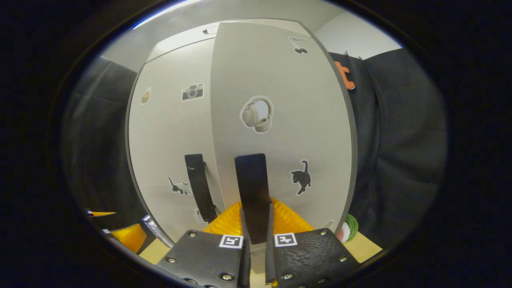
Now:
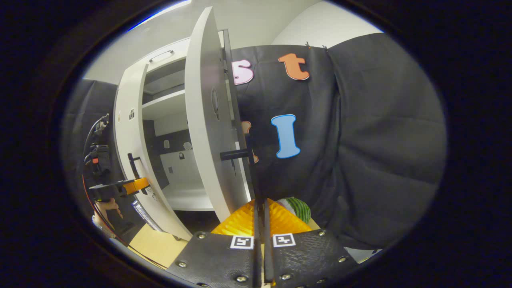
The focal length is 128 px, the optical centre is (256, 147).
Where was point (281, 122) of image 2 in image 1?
hidden
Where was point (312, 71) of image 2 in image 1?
[356, 82]
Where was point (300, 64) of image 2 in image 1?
[345, 73]
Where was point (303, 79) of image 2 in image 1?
[350, 89]
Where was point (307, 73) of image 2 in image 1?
[353, 83]
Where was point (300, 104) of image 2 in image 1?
hidden
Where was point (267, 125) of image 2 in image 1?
hidden
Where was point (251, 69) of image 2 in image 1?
hidden
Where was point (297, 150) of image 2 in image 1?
hidden
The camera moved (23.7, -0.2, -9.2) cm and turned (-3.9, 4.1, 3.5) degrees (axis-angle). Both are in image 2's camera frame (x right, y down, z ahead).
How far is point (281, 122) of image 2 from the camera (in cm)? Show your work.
Match in image 1: hidden, so can't triangulate
Depth by eye ≈ 72.7 cm
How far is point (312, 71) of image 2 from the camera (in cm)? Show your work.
Match in image 1: (356, 82)
Lens distortion: too large to triangulate
Depth by eye ≈ 66.2 cm
